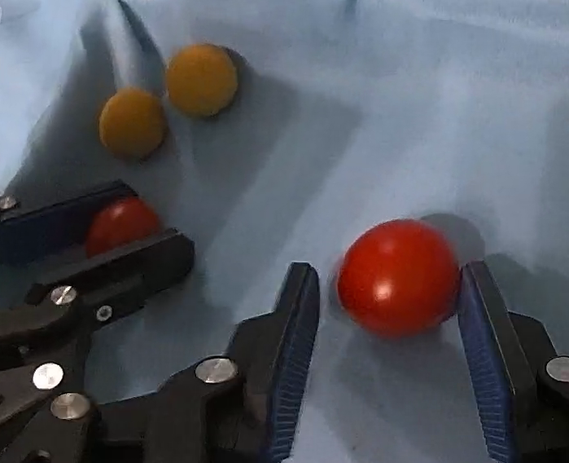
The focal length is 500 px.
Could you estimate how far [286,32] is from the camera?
160mm

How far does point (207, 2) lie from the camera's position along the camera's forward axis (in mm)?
170

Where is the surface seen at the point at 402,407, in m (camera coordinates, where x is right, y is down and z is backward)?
(0.028, 0.046, -0.121)

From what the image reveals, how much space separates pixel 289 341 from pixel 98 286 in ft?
0.22

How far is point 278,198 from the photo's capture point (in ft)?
0.52

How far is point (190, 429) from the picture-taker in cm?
7.1

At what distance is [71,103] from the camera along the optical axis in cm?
17.7

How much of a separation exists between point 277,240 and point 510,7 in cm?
9.7

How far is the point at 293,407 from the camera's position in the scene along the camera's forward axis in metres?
0.09

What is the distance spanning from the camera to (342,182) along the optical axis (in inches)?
5.88

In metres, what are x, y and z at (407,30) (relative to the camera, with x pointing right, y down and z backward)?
(0.036, -0.060, -0.138)

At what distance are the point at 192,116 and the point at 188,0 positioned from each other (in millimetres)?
45

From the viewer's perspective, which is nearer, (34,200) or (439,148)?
(439,148)

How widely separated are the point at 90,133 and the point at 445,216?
0.14m

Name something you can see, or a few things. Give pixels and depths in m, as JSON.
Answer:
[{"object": "bright red fruit", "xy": [398, 277], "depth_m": 0.106}]

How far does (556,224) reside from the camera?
0.12 m

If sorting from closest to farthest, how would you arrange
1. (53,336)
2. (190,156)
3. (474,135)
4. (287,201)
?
(53,336), (474,135), (287,201), (190,156)

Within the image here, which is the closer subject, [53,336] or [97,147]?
[53,336]
